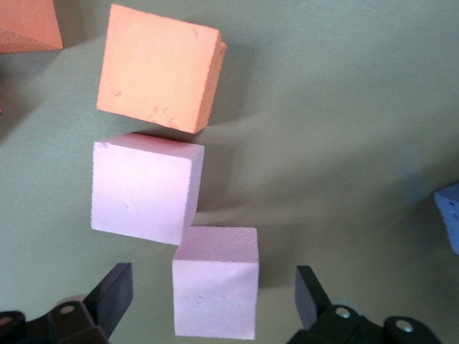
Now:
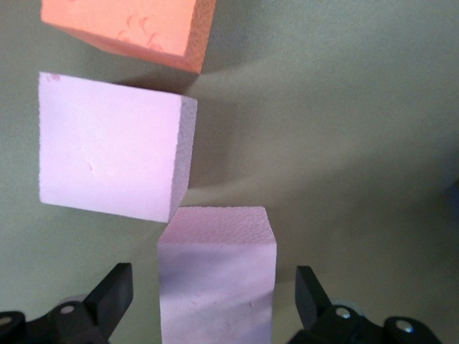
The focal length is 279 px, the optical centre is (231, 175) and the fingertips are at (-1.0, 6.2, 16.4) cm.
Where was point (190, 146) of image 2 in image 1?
[198, 183]
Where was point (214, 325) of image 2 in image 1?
[213, 319]
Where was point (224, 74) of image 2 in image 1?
[225, 126]
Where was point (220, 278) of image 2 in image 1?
[218, 286]
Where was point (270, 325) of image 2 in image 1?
[254, 320]
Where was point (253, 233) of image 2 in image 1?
[243, 253]
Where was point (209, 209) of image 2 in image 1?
[212, 229]
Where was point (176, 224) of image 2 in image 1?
[187, 243]
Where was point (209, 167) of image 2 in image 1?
[213, 196]
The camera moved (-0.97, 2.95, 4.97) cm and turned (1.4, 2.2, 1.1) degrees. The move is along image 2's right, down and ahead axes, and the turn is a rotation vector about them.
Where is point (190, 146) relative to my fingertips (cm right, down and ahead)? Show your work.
Match in image 1: (198, 183)
Lens distortion: small
With the camera's turn undone = (198, 183) rotated by (-1.4, -2.2, -1.1) degrees = (187, 191)
Disparity in y = 191 - 146 = 45 px
Pixels from centre = 191 - 175 = 16 px
Depth = (focal length * move down - pixels from centre * move ahead) / disparity = (279 * 2.95 - 16 * 4.97) / 45 = (823.05 - 79.52) / 45 = 743.53 / 45 = 16.5 cm
Right of the camera = (x - centre x) * depth / focal length = (190 - 231) * 16.5 / 279 = -2.4 cm
Down from the camera = (y - centre y) * depth / focal length = (146 - 175) * 16.5 / 279 = -1.7 cm
From the fingertips = (right, down, depth) - fingertips = (-2.4, -1.7, 16.5) - (-1.0, 6.2, 16.4) = (-1.4, -7.9, 0.1) cm
If I closed now, would that point be between the fingertips? no
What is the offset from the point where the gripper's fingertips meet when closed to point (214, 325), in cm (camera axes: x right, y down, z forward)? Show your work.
Match in image 1: (213, 319)
Lens distortion: small
With the camera's turn undone = (213, 319) rotated by (-1.4, -2.2, -1.1) degrees = (205, 329)
Disparity in x = 205 - 214 = -9 px, too small to triangulate
Depth ~ 14.5 cm
Right of the camera = (x - centre x) * depth / focal length = (214 - 231) * 14.5 / 279 = -0.9 cm
Down from the camera = (y - centre y) * depth / focal length = (325 - 175) * 14.5 / 279 = 7.8 cm
From the fingertips = (right, down, depth) - fingertips = (-0.9, 7.8, 14.5) - (-1.0, 6.2, 16.4) = (0.1, 1.6, -1.9) cm
If I closed now, would that point be between the fingertips? maybe
